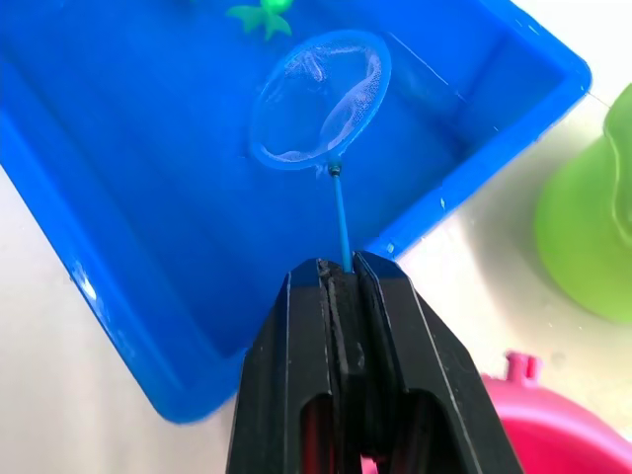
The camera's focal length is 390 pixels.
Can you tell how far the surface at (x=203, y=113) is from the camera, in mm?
approx. 211 mm

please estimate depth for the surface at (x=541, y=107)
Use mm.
approx. 146 mm

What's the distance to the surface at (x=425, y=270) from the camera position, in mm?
approx. 202 mm

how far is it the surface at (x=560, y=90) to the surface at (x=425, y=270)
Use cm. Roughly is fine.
approx. 10 cm

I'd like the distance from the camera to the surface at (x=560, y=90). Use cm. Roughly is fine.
approx. 15 cm

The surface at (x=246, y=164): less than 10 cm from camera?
no

